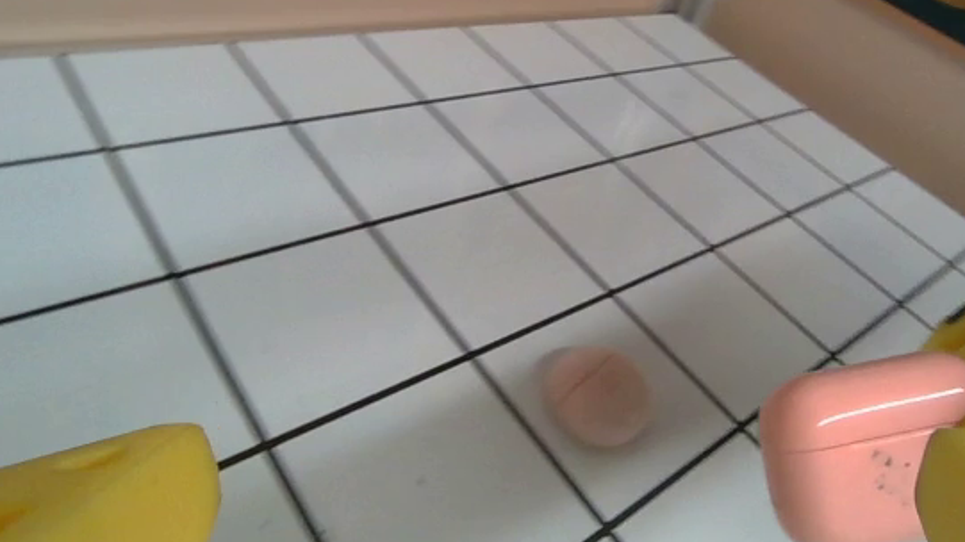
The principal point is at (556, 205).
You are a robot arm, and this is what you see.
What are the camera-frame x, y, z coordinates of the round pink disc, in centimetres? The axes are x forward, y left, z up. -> (32.7, -1.8, -8.8)
